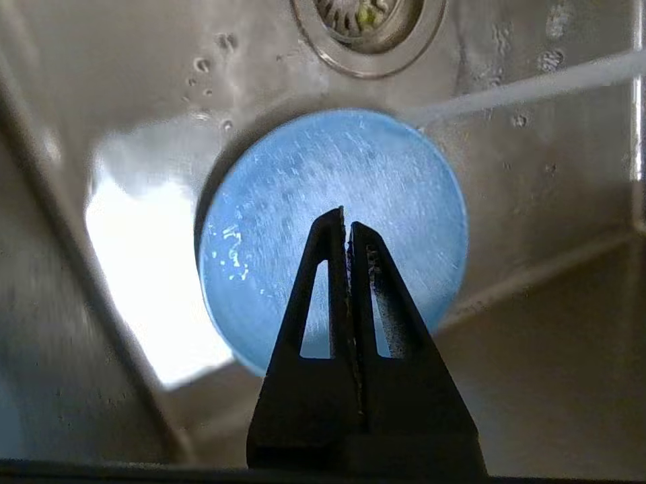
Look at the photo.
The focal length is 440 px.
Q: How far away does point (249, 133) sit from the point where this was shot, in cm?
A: 29.3 cm
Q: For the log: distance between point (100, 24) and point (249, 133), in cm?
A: 10.6 cm
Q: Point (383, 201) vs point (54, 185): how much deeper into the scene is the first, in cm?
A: 6.4 cm
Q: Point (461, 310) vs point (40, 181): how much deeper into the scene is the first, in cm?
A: 13.1 cm
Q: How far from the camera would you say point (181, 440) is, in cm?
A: 31.2 cm
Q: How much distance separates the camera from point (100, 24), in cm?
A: 24.8 cm
